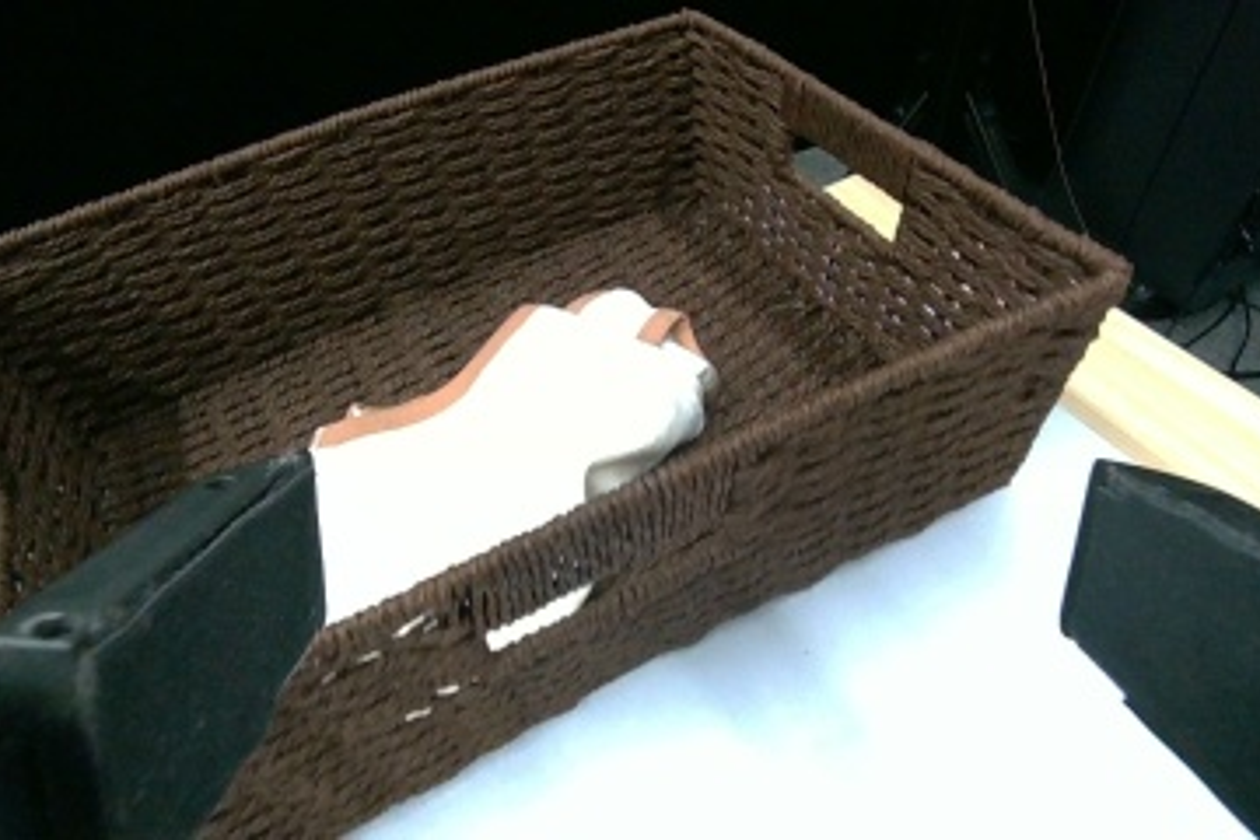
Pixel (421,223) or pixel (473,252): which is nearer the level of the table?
pixel (473,252)
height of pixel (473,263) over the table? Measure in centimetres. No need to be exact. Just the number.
2
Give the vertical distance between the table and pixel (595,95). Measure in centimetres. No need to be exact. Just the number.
10
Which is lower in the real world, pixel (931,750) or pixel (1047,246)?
pixel (931,750)
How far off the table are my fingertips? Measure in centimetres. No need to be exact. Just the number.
20
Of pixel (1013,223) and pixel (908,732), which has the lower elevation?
pixel (908,732)
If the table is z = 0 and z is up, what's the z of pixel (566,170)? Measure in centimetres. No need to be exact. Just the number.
6
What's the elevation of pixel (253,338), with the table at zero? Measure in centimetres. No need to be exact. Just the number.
3
